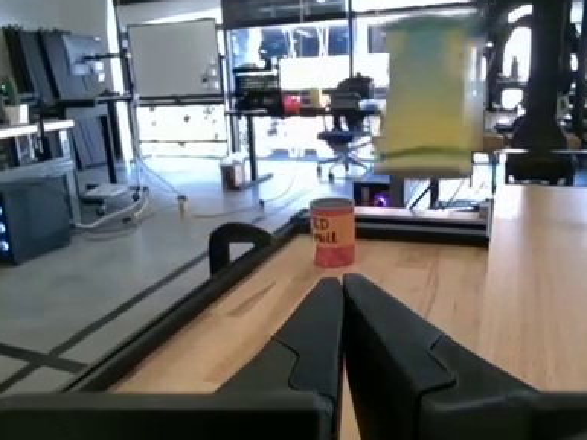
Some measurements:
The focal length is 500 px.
Operator: Estimate depth: point (72,133). In m, please. Leave out the unit.
Robot: 3.95
Operator: camera to point (153,341) distance pls
In m, please. Leave out the unit.
Robot: 0.50
Operator: What is the depth value of point (198,125), in m? Leave out the unit.
Robot: 4.66
